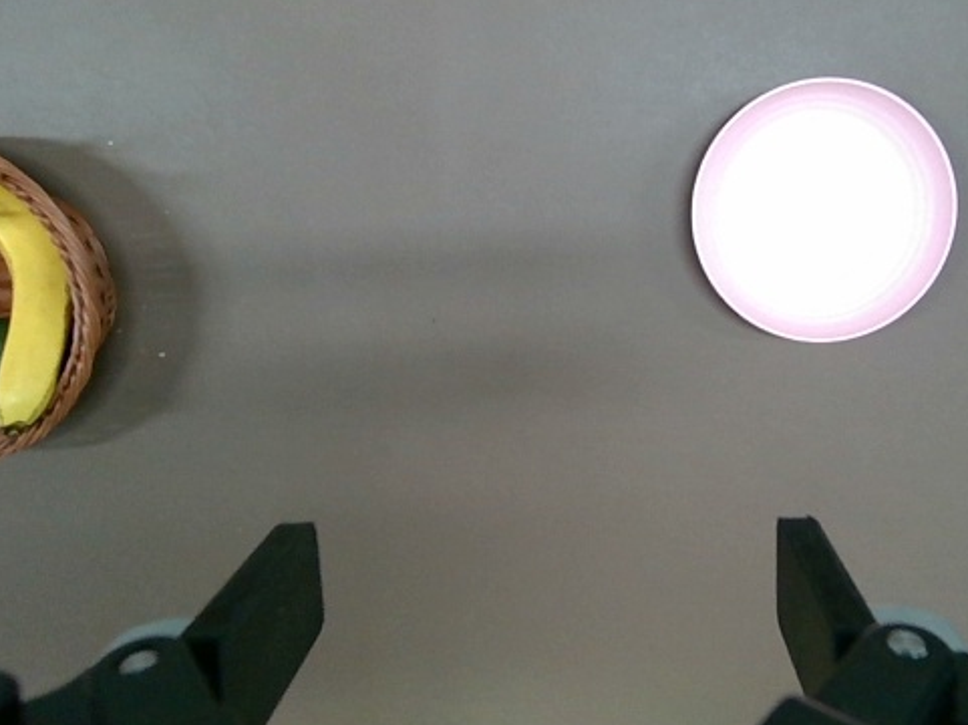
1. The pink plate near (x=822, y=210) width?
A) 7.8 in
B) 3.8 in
A) 7.8 in
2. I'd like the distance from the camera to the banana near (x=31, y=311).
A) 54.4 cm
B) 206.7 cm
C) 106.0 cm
A) 54.4 cm
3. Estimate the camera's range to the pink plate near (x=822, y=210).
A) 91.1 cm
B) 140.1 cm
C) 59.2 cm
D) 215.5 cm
C) 59.2 cm
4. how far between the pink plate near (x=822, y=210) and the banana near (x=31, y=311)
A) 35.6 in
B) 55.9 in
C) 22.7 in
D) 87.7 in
C) 22.7 in
